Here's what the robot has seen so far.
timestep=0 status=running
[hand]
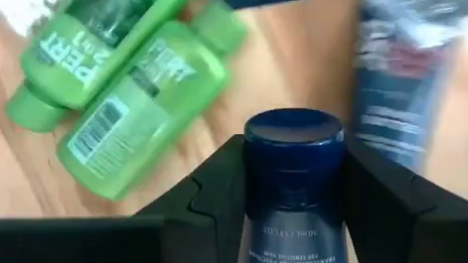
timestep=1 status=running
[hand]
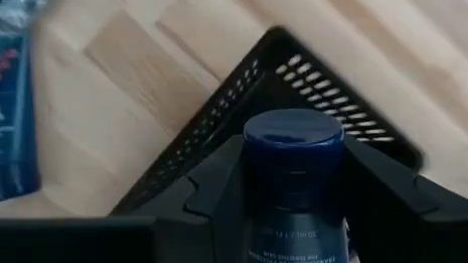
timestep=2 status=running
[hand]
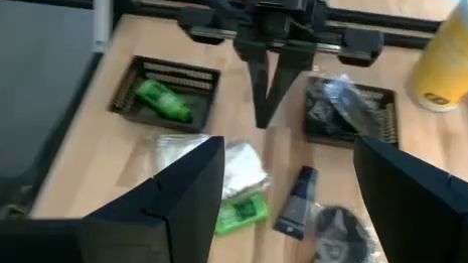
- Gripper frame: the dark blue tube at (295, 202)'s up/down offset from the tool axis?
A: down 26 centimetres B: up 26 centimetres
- A: down 26 centimetres
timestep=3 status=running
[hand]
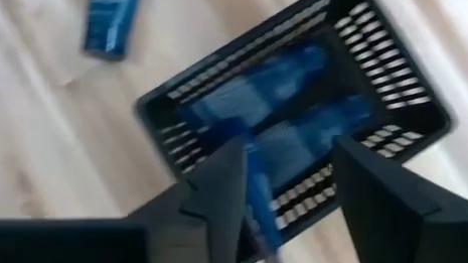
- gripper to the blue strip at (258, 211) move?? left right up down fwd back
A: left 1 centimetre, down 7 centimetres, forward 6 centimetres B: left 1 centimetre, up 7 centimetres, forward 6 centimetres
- A: left 1 centimetre, down 7 centimetres, forward 6 centimetres
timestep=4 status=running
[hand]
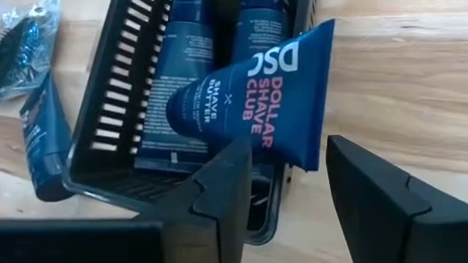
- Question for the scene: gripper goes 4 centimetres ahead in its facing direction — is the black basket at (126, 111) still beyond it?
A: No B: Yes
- B: Yes
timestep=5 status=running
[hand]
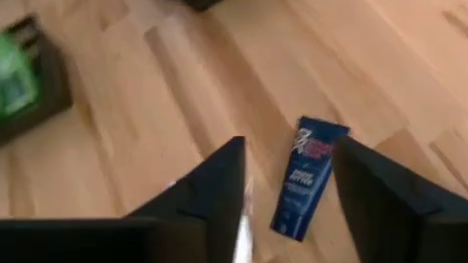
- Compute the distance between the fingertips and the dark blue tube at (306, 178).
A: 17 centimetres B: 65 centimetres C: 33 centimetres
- A: 17 centimetres
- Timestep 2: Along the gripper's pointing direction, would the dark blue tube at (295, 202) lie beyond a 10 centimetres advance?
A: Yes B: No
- A: Yes
